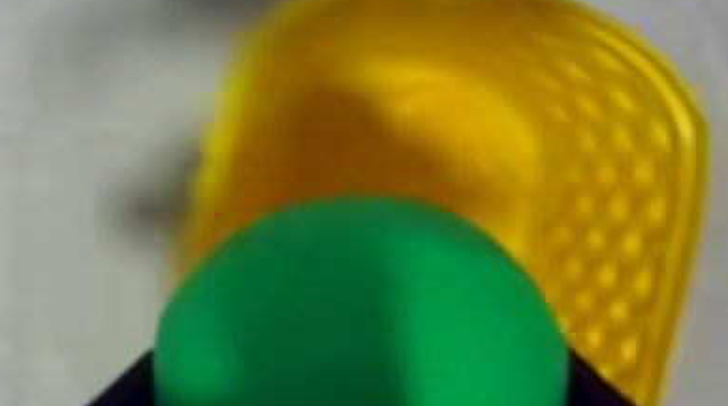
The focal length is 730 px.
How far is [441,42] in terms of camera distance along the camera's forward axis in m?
0.297

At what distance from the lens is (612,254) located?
0.292 meters

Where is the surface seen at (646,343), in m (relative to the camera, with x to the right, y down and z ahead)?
(0.109, 0.054, 0.265)

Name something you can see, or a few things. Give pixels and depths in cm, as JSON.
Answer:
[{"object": "yellow basket", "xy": [636, 96], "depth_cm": 26.6}, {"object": "pear", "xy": [358, 371], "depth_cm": 9.4}]

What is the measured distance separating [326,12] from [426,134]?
11.2 cm

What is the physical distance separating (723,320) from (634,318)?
0.121m

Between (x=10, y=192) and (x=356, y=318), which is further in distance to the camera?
(x=10, y=192)

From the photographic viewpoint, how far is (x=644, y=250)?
276 millimetres

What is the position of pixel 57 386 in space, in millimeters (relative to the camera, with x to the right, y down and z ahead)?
(-145, 86, 316)

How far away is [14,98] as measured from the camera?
0.307 meters

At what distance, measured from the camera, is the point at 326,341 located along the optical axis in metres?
0.096

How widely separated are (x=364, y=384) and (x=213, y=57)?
25.1 centimetres

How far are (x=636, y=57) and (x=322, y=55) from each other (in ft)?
0.414

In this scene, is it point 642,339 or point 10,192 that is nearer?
point 642,339

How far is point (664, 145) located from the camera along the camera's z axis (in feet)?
0.871

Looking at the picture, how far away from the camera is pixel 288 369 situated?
0.095m

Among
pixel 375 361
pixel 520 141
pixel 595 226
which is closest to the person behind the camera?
pixel 375 361

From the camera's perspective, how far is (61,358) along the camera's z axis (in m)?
0.316
